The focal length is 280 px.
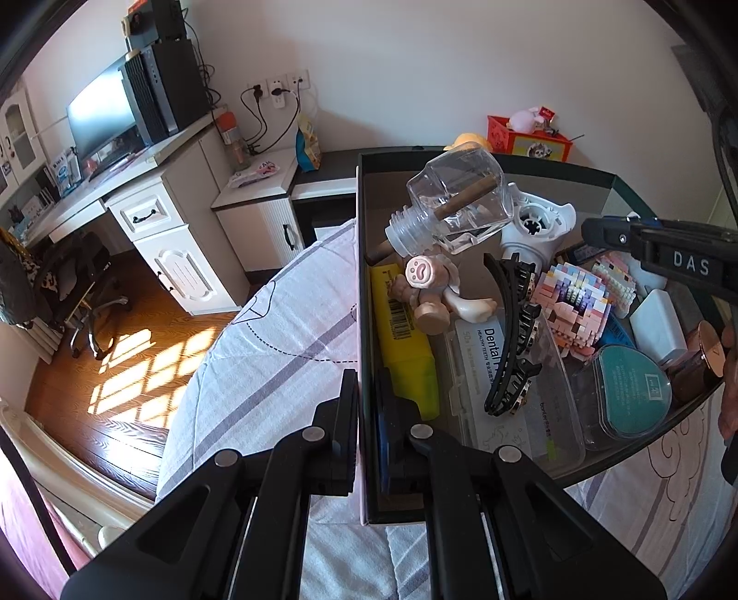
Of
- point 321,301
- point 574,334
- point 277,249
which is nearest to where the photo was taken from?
point 574,334

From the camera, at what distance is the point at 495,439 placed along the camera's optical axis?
0.094 meters

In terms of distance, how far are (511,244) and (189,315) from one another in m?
1.308

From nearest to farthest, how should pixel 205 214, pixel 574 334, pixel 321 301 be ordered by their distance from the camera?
pixel 574 334 → pixel 321 301 → pixel 205 214

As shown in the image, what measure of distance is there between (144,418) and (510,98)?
2.017 meters

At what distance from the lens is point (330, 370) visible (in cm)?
15.5

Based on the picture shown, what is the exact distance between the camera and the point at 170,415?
0.843m

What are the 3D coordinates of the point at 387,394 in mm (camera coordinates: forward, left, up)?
(92, -8, -30)

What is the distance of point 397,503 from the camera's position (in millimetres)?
74

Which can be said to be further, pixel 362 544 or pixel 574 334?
pixel 574 334

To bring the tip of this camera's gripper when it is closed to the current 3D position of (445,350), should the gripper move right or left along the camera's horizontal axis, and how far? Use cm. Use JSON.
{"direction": "right", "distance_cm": 3.9}

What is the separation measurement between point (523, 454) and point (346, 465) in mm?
49

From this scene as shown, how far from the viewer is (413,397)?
0.127m

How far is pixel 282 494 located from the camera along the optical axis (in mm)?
52

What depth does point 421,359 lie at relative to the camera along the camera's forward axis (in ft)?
0.445

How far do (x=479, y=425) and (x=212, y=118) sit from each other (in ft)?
3.933

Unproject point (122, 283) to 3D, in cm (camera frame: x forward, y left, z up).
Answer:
(134.6, 155.7, 13.3)

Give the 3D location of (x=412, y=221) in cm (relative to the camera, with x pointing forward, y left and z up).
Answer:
(11.3, -2.0, 3.4)

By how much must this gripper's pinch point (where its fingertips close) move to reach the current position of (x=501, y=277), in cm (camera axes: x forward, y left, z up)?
(0.2, -7.1, 4.8)

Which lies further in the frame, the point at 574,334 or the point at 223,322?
the point at 223,322

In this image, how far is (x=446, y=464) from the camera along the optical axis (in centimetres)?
6.2

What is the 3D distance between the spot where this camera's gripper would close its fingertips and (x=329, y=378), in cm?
2.9

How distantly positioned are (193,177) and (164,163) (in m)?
0.132

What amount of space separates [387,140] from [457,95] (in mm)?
362

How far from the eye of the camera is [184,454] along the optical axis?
126mm

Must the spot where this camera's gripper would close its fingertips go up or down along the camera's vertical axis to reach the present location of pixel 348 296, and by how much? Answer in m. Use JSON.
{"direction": "up", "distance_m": 0.040}

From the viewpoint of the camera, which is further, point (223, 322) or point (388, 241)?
point (223, 322)
